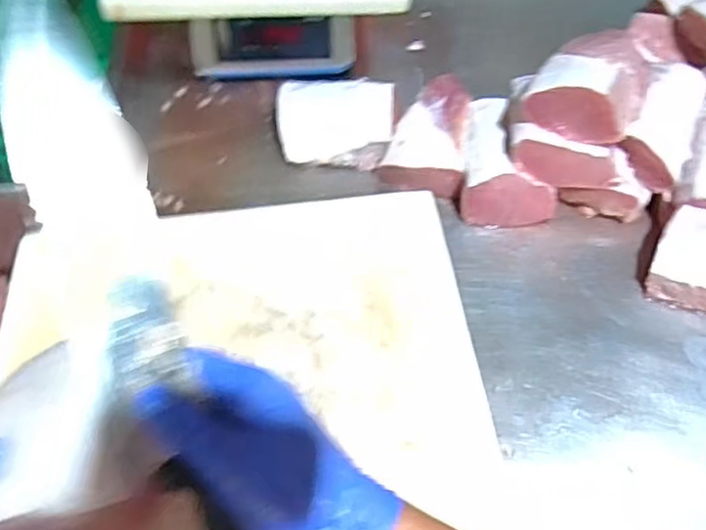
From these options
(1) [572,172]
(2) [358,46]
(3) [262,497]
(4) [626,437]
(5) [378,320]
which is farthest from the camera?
(2) [358,46]

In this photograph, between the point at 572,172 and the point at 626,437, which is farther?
the point at 572,172

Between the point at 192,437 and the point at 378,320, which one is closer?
the point at 192,437

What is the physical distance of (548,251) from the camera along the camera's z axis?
80.1cm

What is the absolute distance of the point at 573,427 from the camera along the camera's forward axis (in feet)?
2.181

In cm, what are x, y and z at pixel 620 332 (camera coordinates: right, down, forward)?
(30.6, 7.8, 73.0)

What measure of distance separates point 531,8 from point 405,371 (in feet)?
3.074

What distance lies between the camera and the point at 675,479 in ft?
2.087

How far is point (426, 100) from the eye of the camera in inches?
33.56

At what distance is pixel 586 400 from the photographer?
0.683m

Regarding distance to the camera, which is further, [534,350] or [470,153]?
[470,153]

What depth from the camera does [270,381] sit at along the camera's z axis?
31.8cm

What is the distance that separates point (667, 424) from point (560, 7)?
84.2 cm

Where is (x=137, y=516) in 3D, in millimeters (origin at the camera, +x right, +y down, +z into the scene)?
(-117, 137, 346)

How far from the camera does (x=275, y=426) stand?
30.0 cm

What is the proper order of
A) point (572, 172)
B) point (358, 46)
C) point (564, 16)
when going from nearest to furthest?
point (572, 172)
point (358, 46)
point (564, 16)

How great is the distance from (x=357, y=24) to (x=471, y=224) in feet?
1.270

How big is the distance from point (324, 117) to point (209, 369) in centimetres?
58.4

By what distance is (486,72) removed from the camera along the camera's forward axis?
1227mm

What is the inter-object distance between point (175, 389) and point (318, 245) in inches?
11.04

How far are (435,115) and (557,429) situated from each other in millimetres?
420

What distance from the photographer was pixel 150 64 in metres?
0.996

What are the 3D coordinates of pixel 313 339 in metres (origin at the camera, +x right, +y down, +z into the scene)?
(-0.032, 0.061, 0.521)
